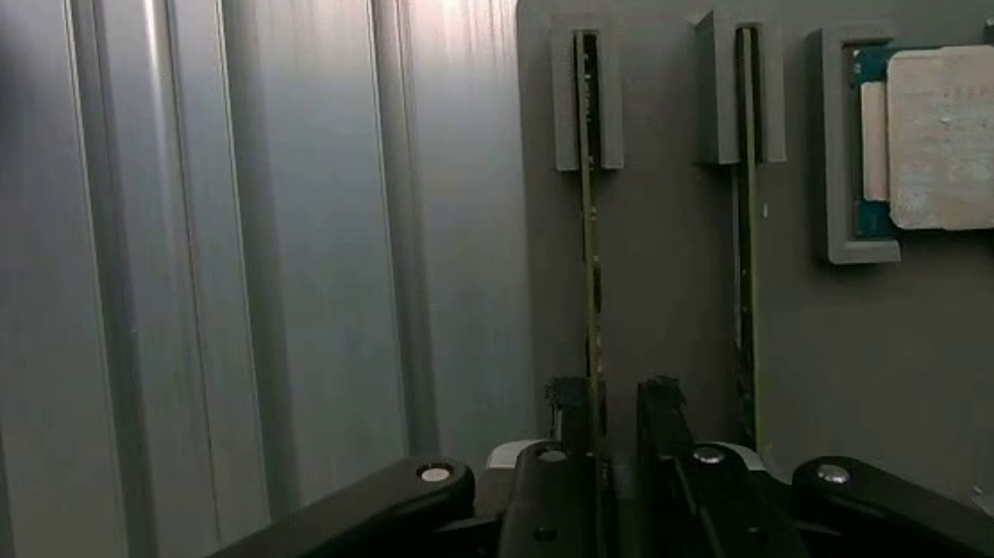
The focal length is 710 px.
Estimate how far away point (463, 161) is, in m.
0.188
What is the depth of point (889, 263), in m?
0.180
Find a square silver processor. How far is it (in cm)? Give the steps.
Position in the image: (975, 135)
Edges: (963, 47), (963, 229)
Span in pixels = 229 - 47 = 182 px
True span ≈ 4.3 cm
Distance from the camera = focal length × true span / span in pixels = 710 × 4.3 / 182 = 16.8 cm
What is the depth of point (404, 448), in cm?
19.1
